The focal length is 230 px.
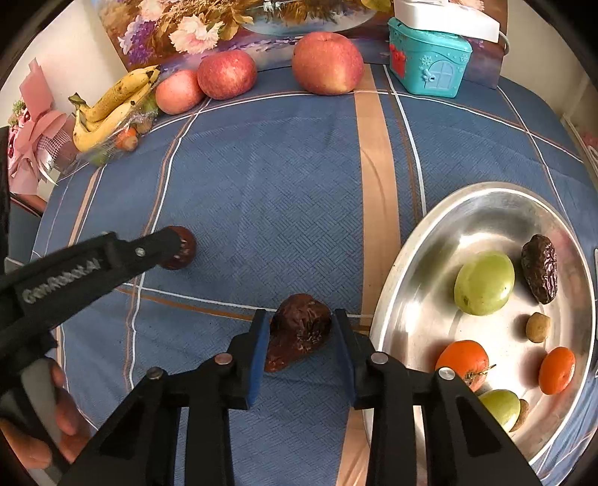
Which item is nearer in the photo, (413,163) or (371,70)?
(413,163)

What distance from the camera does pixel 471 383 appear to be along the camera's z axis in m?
0.085

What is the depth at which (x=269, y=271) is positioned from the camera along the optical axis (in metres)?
0.154

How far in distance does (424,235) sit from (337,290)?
6.3 cm

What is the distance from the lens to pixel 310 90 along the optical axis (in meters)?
0.191

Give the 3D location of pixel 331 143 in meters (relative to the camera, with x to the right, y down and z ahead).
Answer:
(0.027, -0.091, 0.169)

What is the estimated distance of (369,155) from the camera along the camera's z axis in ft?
0.519

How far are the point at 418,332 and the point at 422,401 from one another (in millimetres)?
68

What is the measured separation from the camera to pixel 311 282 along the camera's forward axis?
0.482 feet

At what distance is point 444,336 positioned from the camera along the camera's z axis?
120 mm

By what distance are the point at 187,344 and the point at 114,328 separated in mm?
104

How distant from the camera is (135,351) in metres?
0.158

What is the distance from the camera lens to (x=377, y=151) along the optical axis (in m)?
0.158

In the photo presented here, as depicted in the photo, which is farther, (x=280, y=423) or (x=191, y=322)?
(x=191, y=322)

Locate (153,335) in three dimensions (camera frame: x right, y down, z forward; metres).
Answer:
(-0.123, 0.067, 0.159)

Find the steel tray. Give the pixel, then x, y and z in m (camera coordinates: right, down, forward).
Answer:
(419,262), at (0.068, 0.003, 0.116)

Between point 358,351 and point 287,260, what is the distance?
0.084 m

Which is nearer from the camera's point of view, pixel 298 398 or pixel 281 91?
pixel 298 398
